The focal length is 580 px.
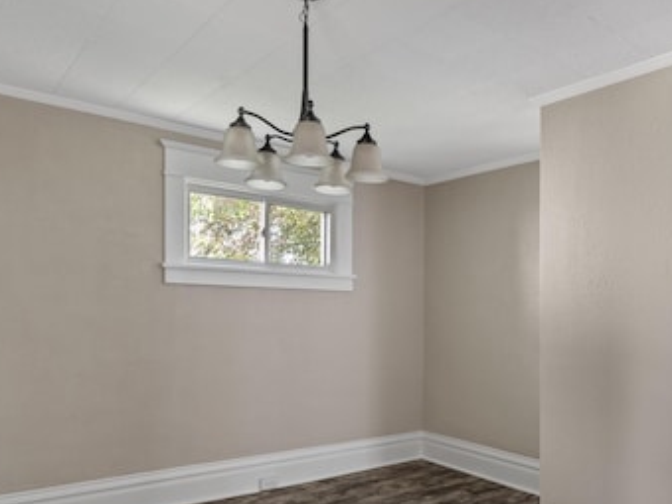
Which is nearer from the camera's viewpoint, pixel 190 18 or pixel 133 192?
pixel 190 18

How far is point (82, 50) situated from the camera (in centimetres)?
305

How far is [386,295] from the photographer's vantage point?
16.5ft

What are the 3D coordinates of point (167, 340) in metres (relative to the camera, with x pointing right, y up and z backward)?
(-1.10, -0.61, -4.00)

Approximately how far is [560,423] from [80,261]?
2.99 metres

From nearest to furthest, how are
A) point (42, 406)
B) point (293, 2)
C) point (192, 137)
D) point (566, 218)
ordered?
point (293, 2) < point (566, 218) < point (42, 406) < point (192, 137)

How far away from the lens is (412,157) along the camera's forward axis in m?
4.60

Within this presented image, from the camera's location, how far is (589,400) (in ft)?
9.04

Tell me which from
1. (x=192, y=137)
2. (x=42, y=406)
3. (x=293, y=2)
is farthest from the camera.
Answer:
(x=192, y=137)

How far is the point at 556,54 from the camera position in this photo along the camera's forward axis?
269cm

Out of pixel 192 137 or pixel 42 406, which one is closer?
pixel 42 406

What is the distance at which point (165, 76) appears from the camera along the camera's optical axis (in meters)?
3.29

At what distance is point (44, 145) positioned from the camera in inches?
148

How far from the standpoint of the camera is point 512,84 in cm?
307

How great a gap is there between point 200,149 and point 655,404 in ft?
10.7

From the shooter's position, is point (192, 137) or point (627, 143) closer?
point (627, 143)

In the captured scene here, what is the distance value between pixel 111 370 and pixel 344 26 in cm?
254

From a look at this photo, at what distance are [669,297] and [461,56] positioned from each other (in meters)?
1.49

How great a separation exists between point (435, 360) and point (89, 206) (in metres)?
2.96

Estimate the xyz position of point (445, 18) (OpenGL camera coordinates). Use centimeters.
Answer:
(47, 95, -247)

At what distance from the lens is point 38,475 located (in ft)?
11.5

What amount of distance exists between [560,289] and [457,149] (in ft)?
5.51

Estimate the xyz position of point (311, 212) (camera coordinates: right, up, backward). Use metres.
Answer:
(-0.17, 0.30, -4.78)
